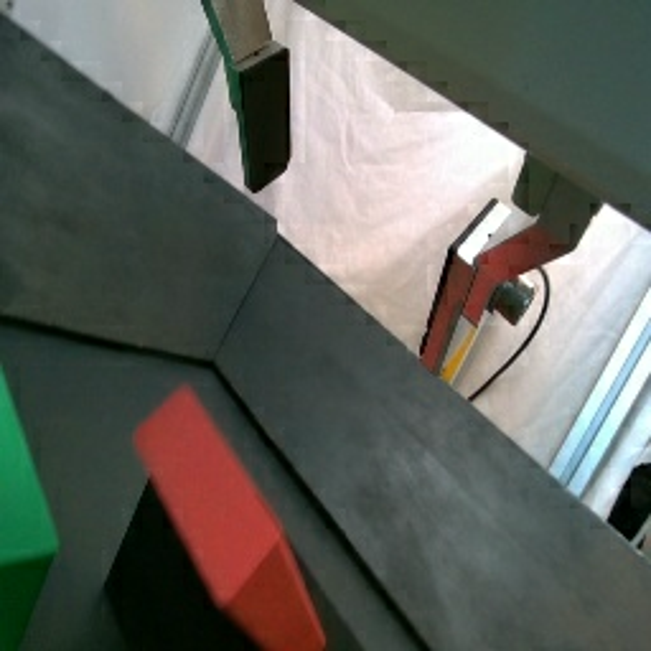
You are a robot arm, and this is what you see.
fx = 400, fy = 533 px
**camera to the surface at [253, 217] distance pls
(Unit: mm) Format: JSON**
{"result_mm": 613}

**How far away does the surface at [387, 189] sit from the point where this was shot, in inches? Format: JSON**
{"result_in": 27.1}

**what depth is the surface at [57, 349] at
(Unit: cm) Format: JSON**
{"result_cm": 34.7}

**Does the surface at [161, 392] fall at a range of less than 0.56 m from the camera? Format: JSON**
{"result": true}

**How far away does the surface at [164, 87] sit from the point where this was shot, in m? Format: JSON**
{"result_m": 0.970}

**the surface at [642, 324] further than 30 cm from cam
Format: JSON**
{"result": true}

